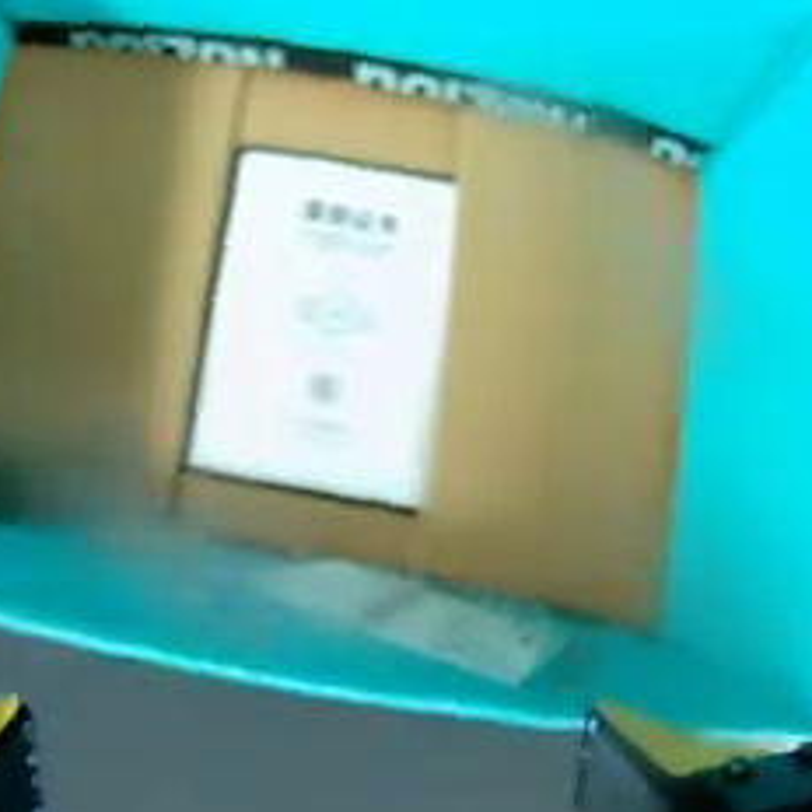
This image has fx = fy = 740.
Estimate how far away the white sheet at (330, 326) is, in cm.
36.4
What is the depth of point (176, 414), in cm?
35.1
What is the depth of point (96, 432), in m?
0.350
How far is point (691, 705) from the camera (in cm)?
21.6
